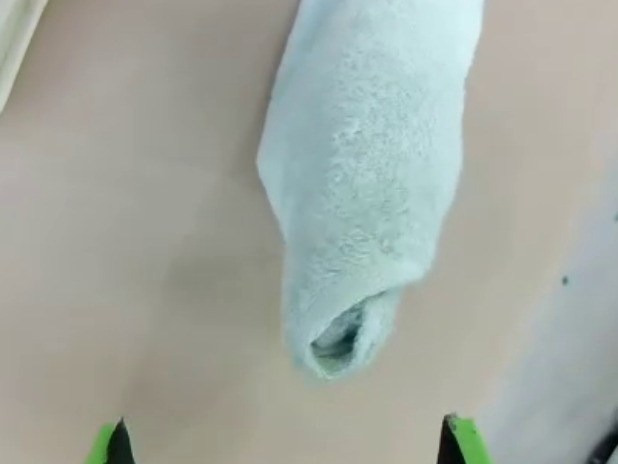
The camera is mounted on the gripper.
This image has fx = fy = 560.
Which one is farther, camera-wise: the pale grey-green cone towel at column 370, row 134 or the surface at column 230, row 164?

surface at column 230, row 164

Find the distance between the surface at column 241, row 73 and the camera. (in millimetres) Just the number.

295

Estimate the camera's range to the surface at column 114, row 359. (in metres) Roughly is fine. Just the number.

0.32

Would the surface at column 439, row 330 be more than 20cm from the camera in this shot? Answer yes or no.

yes

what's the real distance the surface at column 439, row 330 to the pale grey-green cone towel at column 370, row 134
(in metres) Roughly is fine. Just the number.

0.21

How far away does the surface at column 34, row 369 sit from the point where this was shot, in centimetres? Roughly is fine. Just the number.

31

